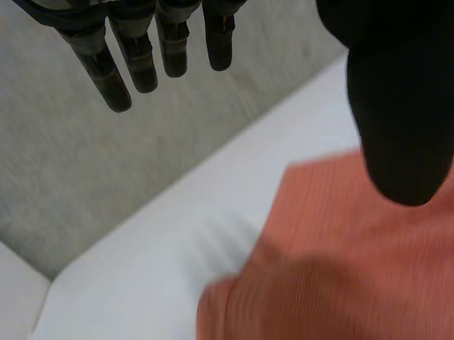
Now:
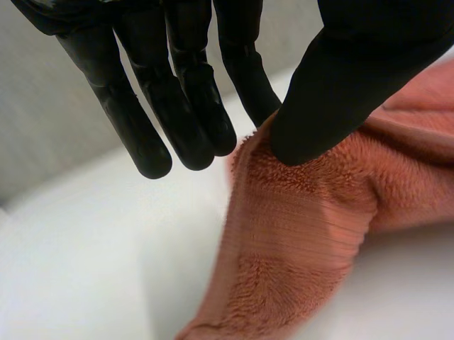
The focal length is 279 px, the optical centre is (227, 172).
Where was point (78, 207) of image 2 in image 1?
[121, 268]
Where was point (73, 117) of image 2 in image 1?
[100, 169]
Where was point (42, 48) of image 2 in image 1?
[59, 106]
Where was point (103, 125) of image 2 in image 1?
[130, 170]
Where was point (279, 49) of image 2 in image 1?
[297, 55]
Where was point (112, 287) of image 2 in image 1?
out of view
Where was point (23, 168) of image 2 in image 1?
[59, 231]
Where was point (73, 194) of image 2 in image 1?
[113, 251]
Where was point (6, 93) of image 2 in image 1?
[31, 158]
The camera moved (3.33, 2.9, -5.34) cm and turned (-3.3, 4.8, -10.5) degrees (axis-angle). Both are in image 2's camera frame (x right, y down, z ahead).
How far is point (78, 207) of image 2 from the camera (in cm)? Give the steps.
In image 1: (121, 268)
Lens distortion: small
Corrected for the turn = (121, 268) rotated by (3.3, -4.8, 10.5) degrees = (81, 230)
Disparity in y = 230 - 207 = 23 px
Pixels from centre = 230 - 172 = 58 px
Depth = (focal length · move down - pixels from centre · move ahead) / disparity = (279 · 2.9 - 58 · (-5.34)) / 23 = (809.1 - (-309.72)) / 23 = 1118.82 / 23 = 48.6 cm
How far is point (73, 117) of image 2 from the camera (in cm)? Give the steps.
In image 1: (100, 169)
Lens distortion: small
Corrected for the turn = (100, 169) rotated by (3.3, -4.8, 10.5) degrees = (74, 126)
Disparity in y = 126 - 117 = 9 px, too small to triangulate
Depth by eye ≈ 60.2 cm
